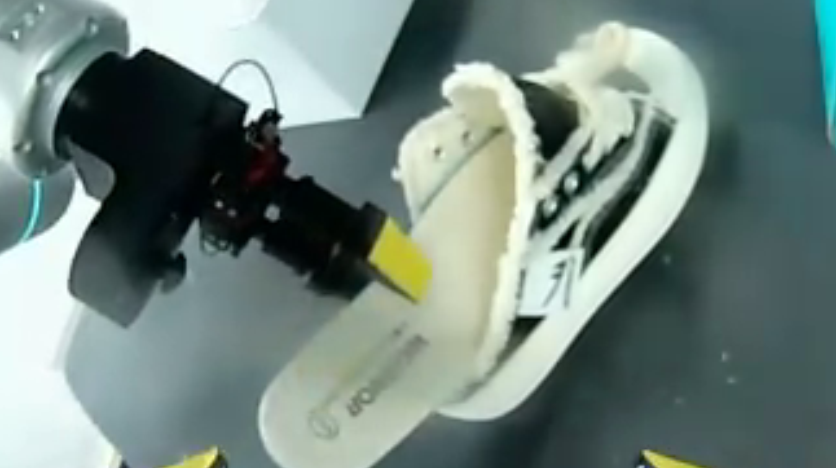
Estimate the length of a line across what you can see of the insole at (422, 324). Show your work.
Physical size ~ 6.3 cm
Edge pixels: (377, 285), (474, 370)
Size in the image = sqrt((474 - 377)**2 + (370 - 285)**2) = 129 px
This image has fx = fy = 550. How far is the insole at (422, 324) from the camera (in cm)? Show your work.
Distance from the camera = focal length * physical size / size in the image = 550 * 6.3 / 129 = 26.9 cm
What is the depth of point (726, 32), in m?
0.32
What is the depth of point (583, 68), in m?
0.27
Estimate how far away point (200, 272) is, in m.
0.52
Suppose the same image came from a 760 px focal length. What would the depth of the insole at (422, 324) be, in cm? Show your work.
Distance from the camera = focal length * physical size / size in the image = 760 * 6.3 / 129 = 37.1 cm
